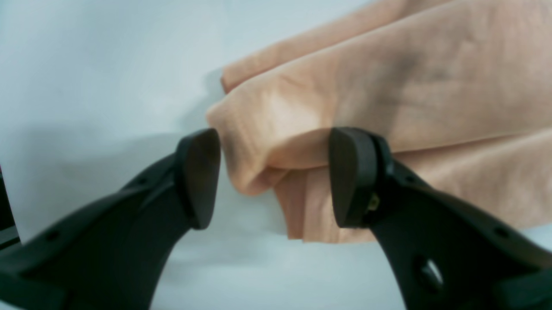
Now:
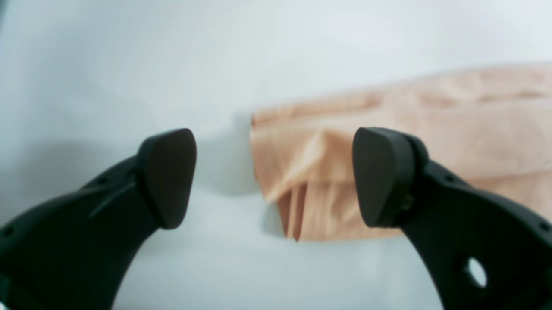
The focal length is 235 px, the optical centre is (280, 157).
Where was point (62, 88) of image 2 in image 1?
[53, 66]
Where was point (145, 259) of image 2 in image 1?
hidden
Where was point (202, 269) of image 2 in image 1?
[223, 257]
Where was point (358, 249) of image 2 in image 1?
hidden
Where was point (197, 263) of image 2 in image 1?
[217, 250]
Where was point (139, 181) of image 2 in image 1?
on the gripper
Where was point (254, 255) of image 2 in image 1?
[279, 243]
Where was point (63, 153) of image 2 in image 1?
[69, 138]
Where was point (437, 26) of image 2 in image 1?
out of view
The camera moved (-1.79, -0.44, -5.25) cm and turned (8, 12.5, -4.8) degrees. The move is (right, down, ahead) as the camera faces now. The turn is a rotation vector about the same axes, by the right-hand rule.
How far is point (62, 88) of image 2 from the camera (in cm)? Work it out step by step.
Match in image 1: (53, 66)
Lens distortion: small
With the camera's turn undone = (53, 66) rotated by (-8, -12.5, 4.8) degrees = (-45, 57)
Parallax in x = -45 - 62 = -107 px
Pixels from centre = -45 - 280 = -325 px
Depth = (focal length * move right - pixels from centre * move ahead) / parallax = (235 * (-1.79) - (-325) * (-5.25)) / (-107) = (-420.65 - 1706.25) / (-107) = -2126.9 / (-107) = 19.9 cm
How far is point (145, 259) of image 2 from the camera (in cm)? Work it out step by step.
Match in image 1: hidden, so can't triangulate
Depth by eye ≈ 20.1 cm
